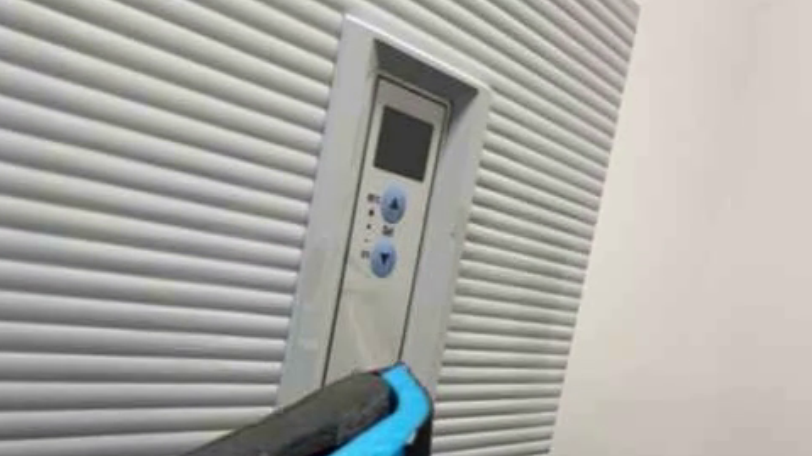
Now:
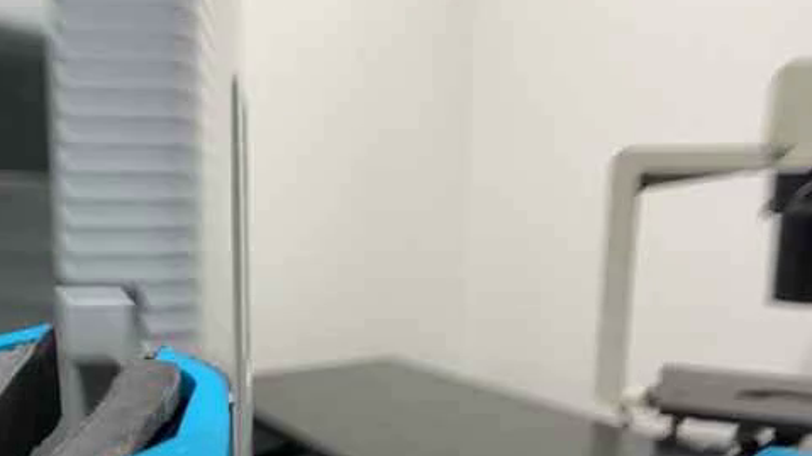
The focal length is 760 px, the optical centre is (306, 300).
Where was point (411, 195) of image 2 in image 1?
[652, 267]
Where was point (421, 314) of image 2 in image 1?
[641, 410]
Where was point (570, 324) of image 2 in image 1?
out of view
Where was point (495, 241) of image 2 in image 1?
[745, 338]
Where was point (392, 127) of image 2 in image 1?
[644, 185]
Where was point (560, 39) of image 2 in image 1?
out of view
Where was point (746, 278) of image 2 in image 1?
out of view
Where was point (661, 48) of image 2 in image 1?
out of view
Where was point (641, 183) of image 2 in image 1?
out of view
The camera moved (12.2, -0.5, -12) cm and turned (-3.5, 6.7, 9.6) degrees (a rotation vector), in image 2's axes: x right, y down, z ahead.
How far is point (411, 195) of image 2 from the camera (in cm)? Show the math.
Match in image 1: (652, 267)
Lens distortion: small
Without the rotation = (652, 267) rotated by (3.5, -6.7, -9.6) degrees = (538, 175)
Disparity in x = 538 − 411 = 127 px
Pixels from centre = 538 − 306 = 232 px
Depth = (focal length × move right − pixels from centre × move ahead) / disparity = (760 × 12.2 − 232 × (-12)) / 127 = (9272 − (-2784)) / 127 = 12056 / 127 = 94.9 cm
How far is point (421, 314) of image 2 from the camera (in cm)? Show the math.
Match in image 1: (641, 410)
Lens distortion: small
Without the rotation = (641, 410) rotated by (3.5, -6.7, -9.6) degrees = (548, 312)
Disparity in x = 548 − 421 = 127 px
Pixels from centre = 548 − 306 = 242 px
Depth = (focal length × move right − pixels from centre × move ahead) / disparity = (760 × 12.2 − 242 × (-12)) / 127 = (9272 − (-2904)) / 127 = 12176 / 127 = 95.9 cm
